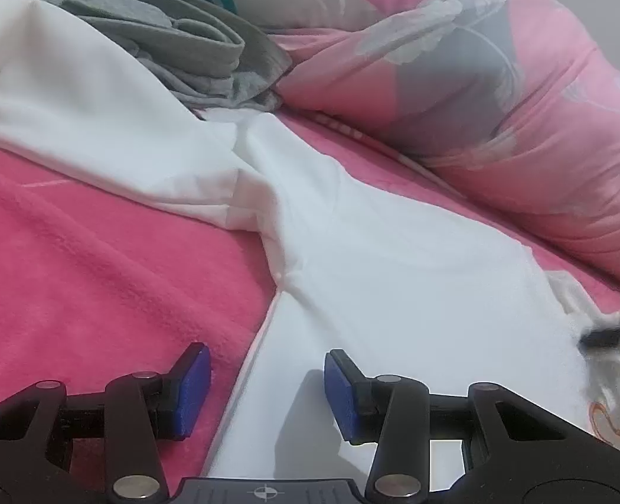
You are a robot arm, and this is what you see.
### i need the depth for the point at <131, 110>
Around 24.8 cm.

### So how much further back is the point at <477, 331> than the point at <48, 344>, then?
By about 11.3 cm.

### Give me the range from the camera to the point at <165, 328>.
The point at <165, 328> sits about 15.3 cm away.

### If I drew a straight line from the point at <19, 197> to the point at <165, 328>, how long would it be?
The distance is about 9.5 cm.

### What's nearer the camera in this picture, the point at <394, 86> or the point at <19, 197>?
The closer one is the point at <19, 197>.

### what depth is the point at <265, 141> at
Maybe 30.6 cm.

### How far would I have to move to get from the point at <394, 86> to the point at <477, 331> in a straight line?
Somewhere around 26.5 cm.

